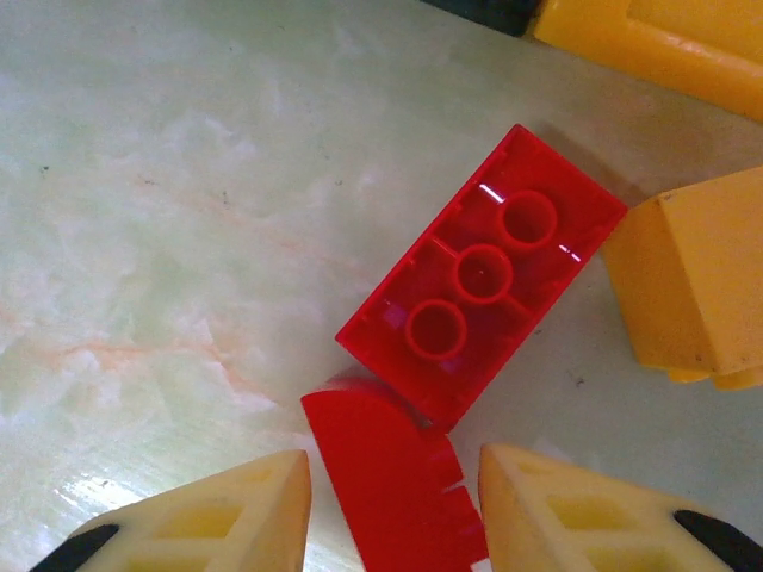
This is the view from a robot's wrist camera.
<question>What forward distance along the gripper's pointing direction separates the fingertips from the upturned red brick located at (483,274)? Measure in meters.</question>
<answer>0.028</answer>
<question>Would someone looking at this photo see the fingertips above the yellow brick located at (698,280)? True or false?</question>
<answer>false</answer>
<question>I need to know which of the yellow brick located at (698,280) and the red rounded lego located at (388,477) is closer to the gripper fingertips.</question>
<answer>red rounded lego</answer>
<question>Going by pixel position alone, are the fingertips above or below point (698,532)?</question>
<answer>above</answer>
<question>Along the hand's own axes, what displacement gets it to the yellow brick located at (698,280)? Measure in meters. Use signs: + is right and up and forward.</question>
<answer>0.061, 0.034, 0.015</answer>
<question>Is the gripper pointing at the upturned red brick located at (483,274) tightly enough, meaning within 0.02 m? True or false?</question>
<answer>false</answer>
